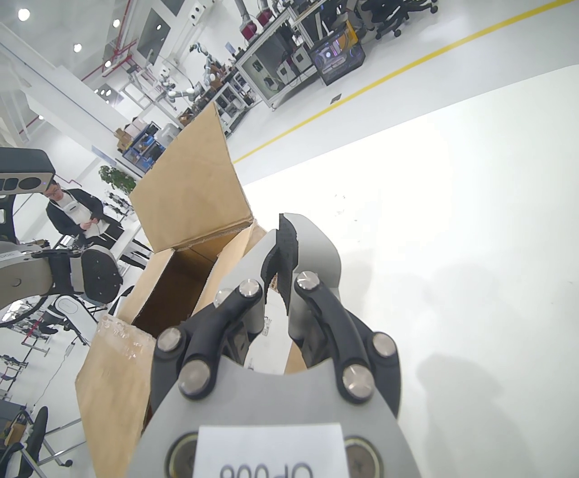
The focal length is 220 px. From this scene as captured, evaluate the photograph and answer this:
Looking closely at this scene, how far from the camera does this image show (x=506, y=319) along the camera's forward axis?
162 millimetres

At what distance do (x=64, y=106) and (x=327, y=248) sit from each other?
22.084 feet

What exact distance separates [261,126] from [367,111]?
208.7 centimetres

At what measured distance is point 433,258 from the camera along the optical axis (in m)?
0.230

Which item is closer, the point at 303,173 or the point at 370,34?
the point at 303,173

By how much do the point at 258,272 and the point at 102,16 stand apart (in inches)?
296.70

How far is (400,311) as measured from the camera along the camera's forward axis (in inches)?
8.78

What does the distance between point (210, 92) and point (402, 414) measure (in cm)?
540.9

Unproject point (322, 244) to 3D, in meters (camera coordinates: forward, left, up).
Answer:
(0.100, -0.019, -0.006)

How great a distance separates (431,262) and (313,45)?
3.258m

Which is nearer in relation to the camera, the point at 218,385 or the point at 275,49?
the point at 218,385

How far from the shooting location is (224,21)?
4232mm

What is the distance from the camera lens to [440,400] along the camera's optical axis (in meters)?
0.163

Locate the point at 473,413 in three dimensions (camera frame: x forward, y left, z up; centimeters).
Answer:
(14.4, -14.5, -13.6)

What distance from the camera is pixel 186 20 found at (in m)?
4.436

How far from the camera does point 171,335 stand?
0.068 m

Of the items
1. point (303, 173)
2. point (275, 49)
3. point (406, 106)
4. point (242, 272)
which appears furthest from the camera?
point (275, 49)

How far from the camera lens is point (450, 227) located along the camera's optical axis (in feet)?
0.773

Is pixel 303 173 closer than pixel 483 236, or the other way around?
pixel 483 236

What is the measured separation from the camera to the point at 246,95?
4.534 metres

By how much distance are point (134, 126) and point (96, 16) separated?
8.360ft

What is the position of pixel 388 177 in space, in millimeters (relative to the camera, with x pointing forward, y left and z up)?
(340, -172, 88)

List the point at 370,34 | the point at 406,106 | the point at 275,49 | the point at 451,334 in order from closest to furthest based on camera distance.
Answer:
the point at 451,334
the point at 406,106
the point at 370,34
the point at 275,49
